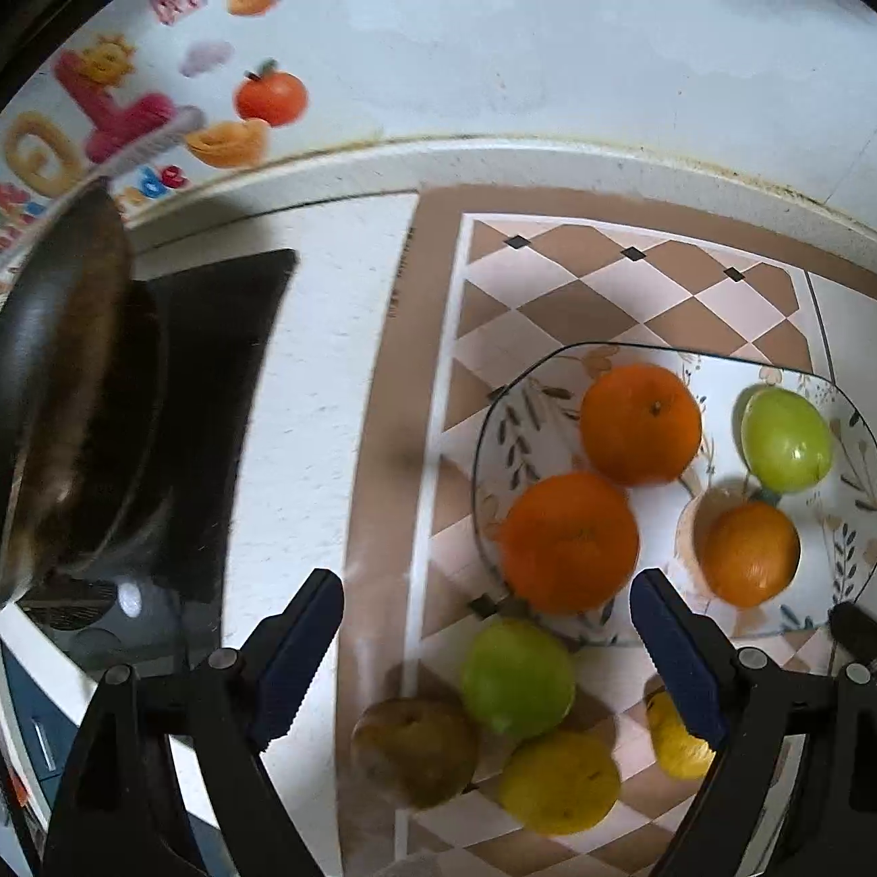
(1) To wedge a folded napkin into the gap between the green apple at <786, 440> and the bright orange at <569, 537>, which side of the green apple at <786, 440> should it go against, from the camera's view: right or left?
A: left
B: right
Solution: A
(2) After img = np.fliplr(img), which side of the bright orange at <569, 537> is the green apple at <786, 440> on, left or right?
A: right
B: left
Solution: B
